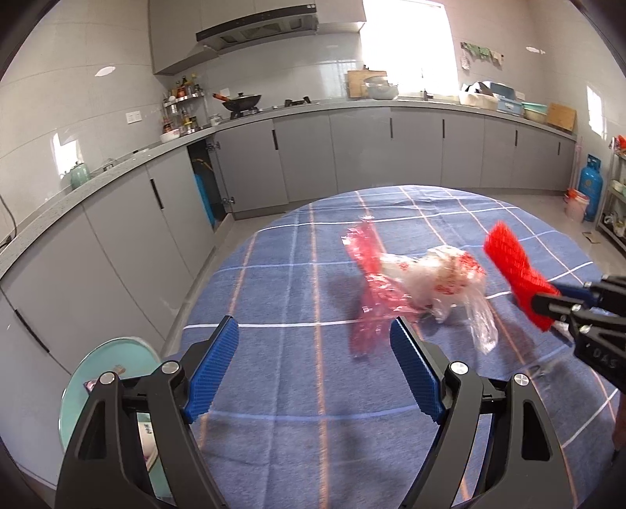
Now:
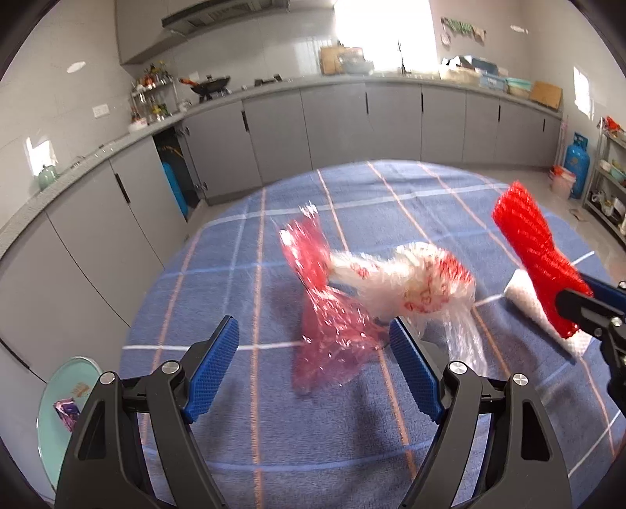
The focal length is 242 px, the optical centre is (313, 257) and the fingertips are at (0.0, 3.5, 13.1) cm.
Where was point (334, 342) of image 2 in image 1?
[384, 319]
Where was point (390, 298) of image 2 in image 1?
[425, 283]
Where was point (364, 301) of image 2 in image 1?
[405, 287]
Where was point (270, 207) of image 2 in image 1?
[317, 218]
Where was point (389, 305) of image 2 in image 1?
[424, 289]
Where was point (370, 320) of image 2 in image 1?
[412, 300]
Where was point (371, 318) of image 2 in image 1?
[411, 300]
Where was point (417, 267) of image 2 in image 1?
[444, 259]
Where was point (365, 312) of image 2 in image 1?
[408, 294]
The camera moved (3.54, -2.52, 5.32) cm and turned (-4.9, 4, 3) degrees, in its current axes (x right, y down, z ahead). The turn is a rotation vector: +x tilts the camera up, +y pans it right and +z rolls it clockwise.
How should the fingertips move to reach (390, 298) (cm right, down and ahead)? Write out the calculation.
In image 1: (425, 283)
Lens distortion: small
Corrected for the turn = (425, 283) rotated by (4.9, -4, -3) degrees = (405, 257)
Shift in y = 257 - 298 = -41 px
Pixels from centre = 257 - 257 = 0 px
Depth = (focal length · move down - pixels from centre · move ahead) / shift = (242 · (-2.52) - 0 · 5.32) / (-41) = (-609.84 - 0) / (-41) = -609.84 / (-41) = 14.9 cm
Right of the camera ≈ 5.0 cm
Down from the camera ≈ 2.6 cm
Offset = (right, down, depth) - fingertips = (5.0, 2.6, 14.9) - (0.0, 3.5, 13.1) = (5.0, -0.9, 1.8) cm
Between the fingers? no
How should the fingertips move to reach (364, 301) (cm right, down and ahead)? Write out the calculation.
In image 1: (405, 287)
Lens distortion: small
Corrected for the turn = (405, 287) rotated by (4.9, -4, -3) degrees = (387, 261)
Shift in y = 261 - 301 = -40 px
Pixels from centre = 261 - 257 = 4 px
Depth = (focal length · move down - pixels from centre · move ahead) / shift = (242 · (-2.52) - 4 · 5.32) / (-40) = (-609.84 - 21.28) / (-40) = -631.12 / (-40) = 15.8 cm
Right of the camera = (x - centre x) · depth / focal length = (364 - 313) · 15.8 / 242 = 3.3 cm
Down from the camera = (y - centre y) · depth / focal length = (301 - 257) · 15.8 / 242 = 2.9 cm
Offset = (right, down, depth) - fingertips = (3.3, 2.9, 15.8) - (0.0, 3.5, 13.1) = (3.3, -0.6, 2.7) cm
Between the fingers? no
